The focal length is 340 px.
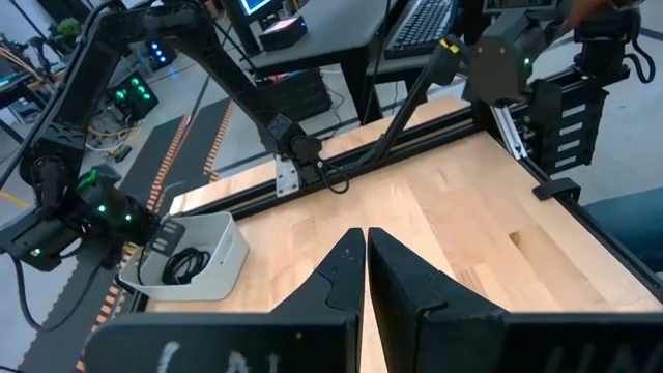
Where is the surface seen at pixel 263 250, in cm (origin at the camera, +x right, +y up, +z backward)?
(-13.1, -11.2, -62.3)

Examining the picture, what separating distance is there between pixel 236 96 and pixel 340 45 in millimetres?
465

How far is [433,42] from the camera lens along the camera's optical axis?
82.0 cm

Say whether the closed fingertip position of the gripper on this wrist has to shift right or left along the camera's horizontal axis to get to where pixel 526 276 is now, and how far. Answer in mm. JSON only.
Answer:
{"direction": "right", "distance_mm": 238}

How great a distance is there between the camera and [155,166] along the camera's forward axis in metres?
3.055

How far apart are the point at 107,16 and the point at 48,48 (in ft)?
16.410

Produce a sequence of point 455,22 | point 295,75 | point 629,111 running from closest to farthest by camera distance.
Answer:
point 455,22, point 629,111, point 295,75

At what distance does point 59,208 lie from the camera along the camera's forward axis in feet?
1.356

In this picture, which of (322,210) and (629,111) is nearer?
(322,210)

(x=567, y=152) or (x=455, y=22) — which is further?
(x=567, y=152)

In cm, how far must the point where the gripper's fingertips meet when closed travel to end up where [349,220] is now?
49.9

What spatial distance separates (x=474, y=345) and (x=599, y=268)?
1.583ft

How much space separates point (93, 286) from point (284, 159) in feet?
6.651

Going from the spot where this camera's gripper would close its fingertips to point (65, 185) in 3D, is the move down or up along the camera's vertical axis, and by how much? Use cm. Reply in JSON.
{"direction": "up", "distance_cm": 2.4}

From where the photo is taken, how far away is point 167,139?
345.6 cm

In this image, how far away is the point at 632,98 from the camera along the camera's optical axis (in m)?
1.763

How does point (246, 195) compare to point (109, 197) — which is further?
point (246, 195)

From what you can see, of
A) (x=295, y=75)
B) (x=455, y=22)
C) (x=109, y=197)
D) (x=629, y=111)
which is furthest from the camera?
(x=295, y=75)

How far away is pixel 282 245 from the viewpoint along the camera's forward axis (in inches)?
24.35

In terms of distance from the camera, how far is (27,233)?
0.405 m

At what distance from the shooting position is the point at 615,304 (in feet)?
1.227

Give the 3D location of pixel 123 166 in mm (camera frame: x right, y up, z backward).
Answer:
(-2087, 233, -3309)

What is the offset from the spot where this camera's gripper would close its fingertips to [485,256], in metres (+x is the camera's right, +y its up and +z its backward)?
(0.202, -0.074, -0.359)

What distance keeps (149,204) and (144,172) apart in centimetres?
62.5

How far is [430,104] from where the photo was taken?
779mm

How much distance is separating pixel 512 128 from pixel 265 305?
0.513 m

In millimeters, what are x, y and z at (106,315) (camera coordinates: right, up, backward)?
(-1260, -695, -1837)
